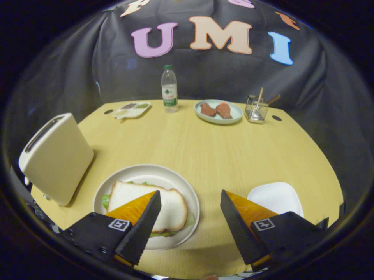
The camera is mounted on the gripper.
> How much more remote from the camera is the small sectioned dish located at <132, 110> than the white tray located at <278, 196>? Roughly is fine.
34 cm
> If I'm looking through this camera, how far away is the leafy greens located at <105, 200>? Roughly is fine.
19 cm
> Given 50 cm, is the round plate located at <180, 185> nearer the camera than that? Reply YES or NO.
YES
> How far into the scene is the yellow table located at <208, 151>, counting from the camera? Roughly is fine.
35 cm
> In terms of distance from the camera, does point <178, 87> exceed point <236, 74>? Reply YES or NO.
YES
